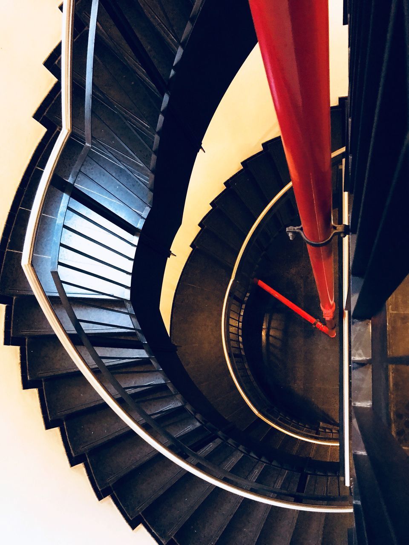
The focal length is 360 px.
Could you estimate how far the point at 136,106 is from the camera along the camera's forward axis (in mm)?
3922

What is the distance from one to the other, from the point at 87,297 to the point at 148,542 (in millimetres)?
3691

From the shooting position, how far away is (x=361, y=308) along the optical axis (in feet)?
11.4

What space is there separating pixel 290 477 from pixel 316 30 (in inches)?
217

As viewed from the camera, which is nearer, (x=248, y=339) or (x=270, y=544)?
(x=270, y=544)

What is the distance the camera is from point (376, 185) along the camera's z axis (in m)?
2.07

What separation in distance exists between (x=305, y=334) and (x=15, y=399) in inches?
266

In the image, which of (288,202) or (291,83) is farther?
(288,202)

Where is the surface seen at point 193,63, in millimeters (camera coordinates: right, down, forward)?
(-114, -2118, 3623)

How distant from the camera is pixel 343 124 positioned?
7.43 meters

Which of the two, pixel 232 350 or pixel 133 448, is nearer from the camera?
pixel 133 448

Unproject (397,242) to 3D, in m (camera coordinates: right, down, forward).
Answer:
(0.99, -0.16, 1.83)

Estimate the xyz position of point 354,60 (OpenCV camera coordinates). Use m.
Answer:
(1.46, -2.08, 3.49)

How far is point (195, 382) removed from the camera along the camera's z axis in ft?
24.9

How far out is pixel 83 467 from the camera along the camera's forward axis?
500 cm

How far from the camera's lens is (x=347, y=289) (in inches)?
193

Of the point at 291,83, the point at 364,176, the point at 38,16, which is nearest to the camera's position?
the point at 291,83

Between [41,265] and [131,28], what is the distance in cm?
303

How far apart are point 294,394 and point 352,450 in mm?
5640

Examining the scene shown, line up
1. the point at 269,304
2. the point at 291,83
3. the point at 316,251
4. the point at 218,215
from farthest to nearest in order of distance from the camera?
the point at 269,304
the point at 218,215
the point at 316,251
the point at 291,83

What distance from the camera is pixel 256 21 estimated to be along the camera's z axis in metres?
1.39

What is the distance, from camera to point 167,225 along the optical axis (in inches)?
175

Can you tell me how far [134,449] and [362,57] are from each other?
5.38m
